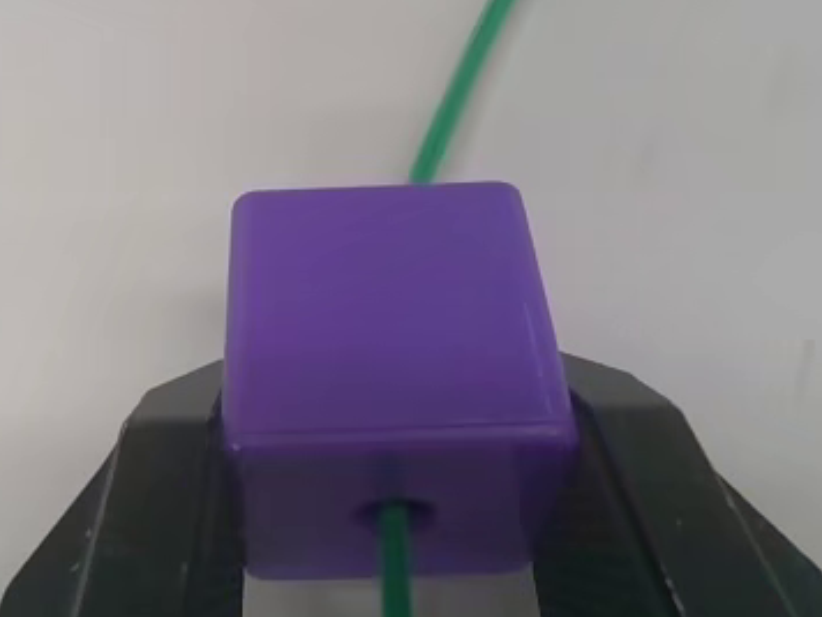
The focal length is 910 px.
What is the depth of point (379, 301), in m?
0.081
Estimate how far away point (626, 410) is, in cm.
7.5
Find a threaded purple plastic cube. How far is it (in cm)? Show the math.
Position in the image: (395, 368)
Edges: (226, 387), (565, 374)
Size in the image = √((565 - 226)² + (387 - 374)²) = 339 px
Real size ≈ 2.8 cm
Distance = focal length · real size / size in the image = 910 · 2.8 / 339 = 7.5 cm
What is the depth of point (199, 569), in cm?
6.4
